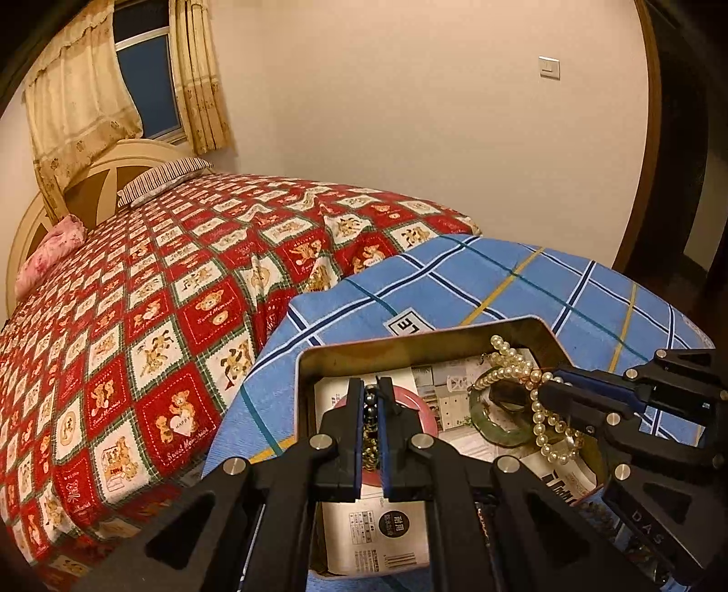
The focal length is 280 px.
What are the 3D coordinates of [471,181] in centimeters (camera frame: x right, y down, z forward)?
(49.9, -62.8, 115.8)

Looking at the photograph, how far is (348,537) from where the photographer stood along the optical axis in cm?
13.1

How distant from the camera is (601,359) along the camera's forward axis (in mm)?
204

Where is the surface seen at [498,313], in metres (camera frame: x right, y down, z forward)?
(0.134, 0.000, 0.263)

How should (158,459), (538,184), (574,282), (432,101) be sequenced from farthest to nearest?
(432,101), (538,184), (574,282), (158,459)

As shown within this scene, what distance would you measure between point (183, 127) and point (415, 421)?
7.248ft

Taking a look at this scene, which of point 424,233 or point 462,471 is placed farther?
point 424,233

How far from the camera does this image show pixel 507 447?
166 mm

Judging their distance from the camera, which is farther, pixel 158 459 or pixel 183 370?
pixel 183 370

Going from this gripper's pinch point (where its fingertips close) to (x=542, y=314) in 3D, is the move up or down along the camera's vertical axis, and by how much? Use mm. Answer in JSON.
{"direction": "up", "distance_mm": 34}

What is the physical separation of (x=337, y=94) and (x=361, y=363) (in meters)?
1.741

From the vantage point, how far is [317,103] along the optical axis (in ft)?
4.664

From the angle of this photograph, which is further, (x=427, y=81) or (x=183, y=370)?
(x=427, y=81)

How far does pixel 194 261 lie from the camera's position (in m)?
0.417

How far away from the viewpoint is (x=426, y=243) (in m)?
0.350

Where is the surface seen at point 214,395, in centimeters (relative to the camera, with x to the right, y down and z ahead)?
(-14.8, 7.9, 23.6)

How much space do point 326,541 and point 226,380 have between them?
0.181m

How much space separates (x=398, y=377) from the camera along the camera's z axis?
21.8 centimetres

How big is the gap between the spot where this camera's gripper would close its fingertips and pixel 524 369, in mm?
97

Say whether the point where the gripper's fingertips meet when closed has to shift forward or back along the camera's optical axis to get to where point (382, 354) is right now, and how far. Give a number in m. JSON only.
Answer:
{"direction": "forward", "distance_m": 0.075}

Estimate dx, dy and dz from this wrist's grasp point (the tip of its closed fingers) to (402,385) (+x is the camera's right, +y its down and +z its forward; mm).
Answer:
(28, 21, 82)

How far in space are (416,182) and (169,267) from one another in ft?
4.252

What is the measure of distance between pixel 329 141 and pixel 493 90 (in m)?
1.107

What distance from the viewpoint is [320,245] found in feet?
1.272

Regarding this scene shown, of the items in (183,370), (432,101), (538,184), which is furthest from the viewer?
(432,101)

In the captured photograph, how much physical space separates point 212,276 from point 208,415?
214 millimetres

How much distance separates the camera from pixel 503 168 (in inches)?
39.91
